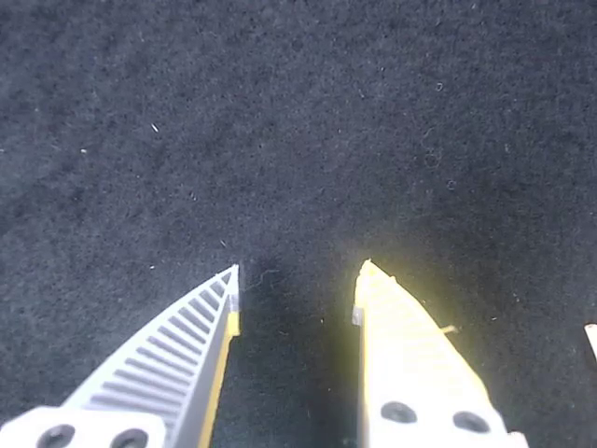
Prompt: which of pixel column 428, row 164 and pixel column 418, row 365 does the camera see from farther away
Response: pixel column 428, row 164

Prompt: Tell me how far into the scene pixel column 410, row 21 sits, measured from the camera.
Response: 137 millimeters

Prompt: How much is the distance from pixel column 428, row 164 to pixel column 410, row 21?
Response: 46 millimeters

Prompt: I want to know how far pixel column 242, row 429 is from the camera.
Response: 135 millimeters

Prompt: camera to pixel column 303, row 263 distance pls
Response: 135 millimeters

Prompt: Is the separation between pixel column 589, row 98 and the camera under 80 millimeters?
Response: no

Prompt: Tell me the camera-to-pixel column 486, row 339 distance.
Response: 142 millimeters

